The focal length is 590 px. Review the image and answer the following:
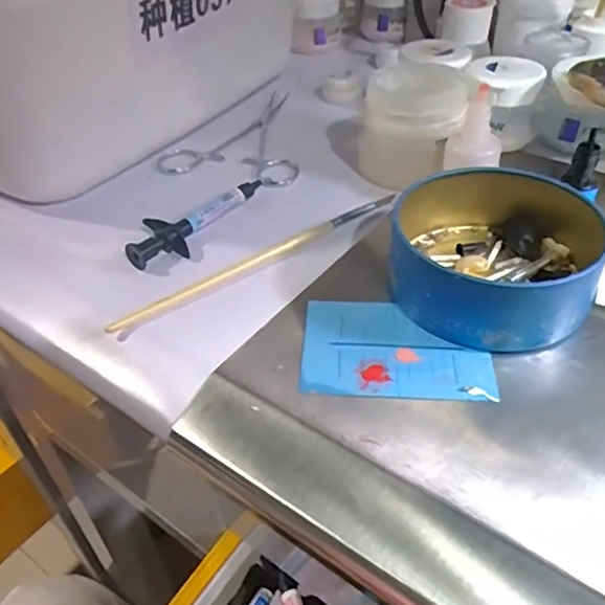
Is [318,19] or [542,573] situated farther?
[318,19]

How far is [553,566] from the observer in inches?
7.47

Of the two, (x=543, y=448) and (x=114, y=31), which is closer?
(x=543, y=448)

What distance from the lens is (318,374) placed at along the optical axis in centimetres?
25.4

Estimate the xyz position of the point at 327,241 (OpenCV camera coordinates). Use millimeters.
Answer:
(14, -34, 327)

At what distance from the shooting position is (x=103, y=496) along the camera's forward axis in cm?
58.3

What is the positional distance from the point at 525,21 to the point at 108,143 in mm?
319

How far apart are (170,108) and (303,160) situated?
0.095 meters

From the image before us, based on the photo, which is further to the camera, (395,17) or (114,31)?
(395,17)

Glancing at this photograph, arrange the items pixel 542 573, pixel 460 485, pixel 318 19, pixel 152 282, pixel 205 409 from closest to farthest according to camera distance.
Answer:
pixel 542 573 → pixel 460 485 → pixel 205 409 → pixel 152 282 → pixel 318 19

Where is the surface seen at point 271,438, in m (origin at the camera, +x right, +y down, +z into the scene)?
(-0.012, 0.054, 0.235)

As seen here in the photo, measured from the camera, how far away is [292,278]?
304 millimetres

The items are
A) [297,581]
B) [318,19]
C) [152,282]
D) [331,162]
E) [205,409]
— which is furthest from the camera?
[318,19]

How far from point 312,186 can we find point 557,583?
0.886 ft

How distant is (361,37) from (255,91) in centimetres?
19.0

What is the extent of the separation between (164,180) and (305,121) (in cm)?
12.2

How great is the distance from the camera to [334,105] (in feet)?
1.526

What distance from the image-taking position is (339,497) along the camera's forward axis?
0.711ft

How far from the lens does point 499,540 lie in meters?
0.197

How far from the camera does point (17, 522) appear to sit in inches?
27.43

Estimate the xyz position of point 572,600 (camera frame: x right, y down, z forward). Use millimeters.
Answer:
(84, 93, 184)

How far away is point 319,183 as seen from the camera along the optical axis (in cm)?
39.0

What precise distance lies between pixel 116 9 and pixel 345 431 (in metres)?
0.254
